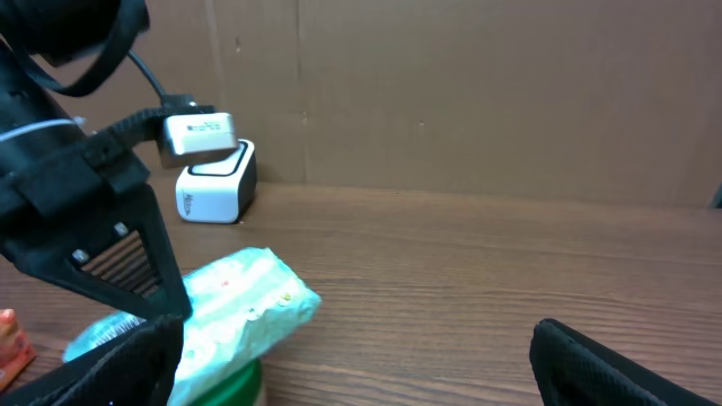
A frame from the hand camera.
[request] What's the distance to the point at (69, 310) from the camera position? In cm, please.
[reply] ~35.6 centimeters
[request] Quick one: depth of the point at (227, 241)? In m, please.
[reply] ~0.474 meters
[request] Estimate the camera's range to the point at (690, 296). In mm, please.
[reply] ~388 millimeters
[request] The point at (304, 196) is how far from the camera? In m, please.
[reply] ~0.598 meters
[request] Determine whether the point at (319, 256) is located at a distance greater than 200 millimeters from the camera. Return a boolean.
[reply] true
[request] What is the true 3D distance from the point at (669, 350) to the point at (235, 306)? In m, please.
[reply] ~0.371 meters
